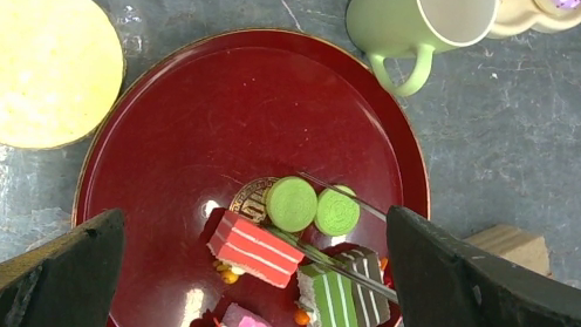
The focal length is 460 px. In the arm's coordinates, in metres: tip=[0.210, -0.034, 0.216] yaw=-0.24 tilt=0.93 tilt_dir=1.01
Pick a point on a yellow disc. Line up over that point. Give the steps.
Yellow disc: pixel (25, 53)
Spot straight below the gripper: (147, 186)
Gap right in the picture ≈ -0.079 m
Gap up in the picture ≈ 0.083 m
Picture right, in the arm's axes = (cos(yaw), sin(yaw)) = (cos(-0.24), sin(-0.24)) = (0.971, -0.238)
Picture up, in the arm's axes = (-sin(yaw), cos(yaw)) = (0.238, 0.971)
Move = gap right × picture right + gap up × picture up = -0.079 × (0.971, -0.238) + 0.083 × (0.238, 0.971) = (-0.057, 0.099) m
New position = tip + move = (0.210, -0.034) + (-0.057, 0.099) = (0.153, 0.065) m
Distance to move = √((-0.057)² + 0.099²) = 0.114 m
Lined up to begin with (within 0.02 m)? 0.114 ≥ 0.02, so no
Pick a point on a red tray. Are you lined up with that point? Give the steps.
Red tray: pixel (241, 108)
Spot straight below the gripper: (147, 186)
Gap right in the picture ≈ 0.074 m
Gap up in the picture ≈ 0.060 m
Picture right, in the arm's axes = (cos(yaw), sin(yaw)) = (cos(-0.24), sin(-0.24)) = (0.971, -0.238)
Picture up, in the arm's axes = (-sin(yaw), cos(yaw)) = (0.238, 0.971)
Move = gap right × picture right + gap up × picture up = 0.074 × (0.971, -0.238) + 0.060 × (0.238, 0.971) = (0.086, 0.041) m
New position = tip + move = (0.210, -0.034) + (0.086, 0.041) = (0.296, 0.007) m
Distance to move = √(0.086² + 0.041²) = 0.095 m
Lined up (within 0.02 m)? 0.095 ≥ 0.02, so no
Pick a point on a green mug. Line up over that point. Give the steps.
Green mug: pixel (431, 2)
Spot straight below the gripper: (147, 186)
Gap right in the picture ≈ 0.228 m
Gap up in the picture ≈ 0.151 m
Picture right, in the arm's axes = (cos(yaw), sin(yaw)) = (cos(-0.24), sin(-0.24)) = (0.971, -0.238)
Picture up, in the arm's axes = (-sin(yaw), cos(yaw)) = (0.238, 0.971)
Move = gap right × picture right + gap up × picture up = 0.228 × (0.971, -0.238) + 0.151 × (0.238, 0.971) = (0.257, 0.092) m
New position = tip + move = (0.210, -0.034) + (0.257, 0.092) = (0.467, 0.058) m
Distance to move = √(0.257² + 0.092²) = 0.273 m
Lined up to begin with (within 0.02 m)? 0.273 ≥ 0.02, so no
